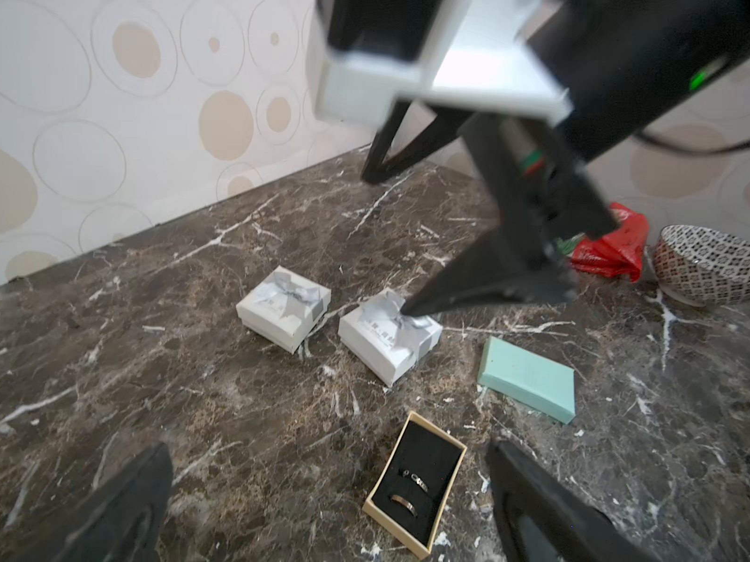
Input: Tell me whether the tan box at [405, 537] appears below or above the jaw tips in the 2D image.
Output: below
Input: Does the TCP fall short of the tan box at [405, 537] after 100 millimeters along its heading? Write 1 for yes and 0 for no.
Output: 0
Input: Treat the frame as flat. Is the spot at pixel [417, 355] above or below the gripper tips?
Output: above
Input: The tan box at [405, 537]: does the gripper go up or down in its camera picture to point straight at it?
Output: down
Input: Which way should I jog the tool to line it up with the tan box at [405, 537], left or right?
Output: right
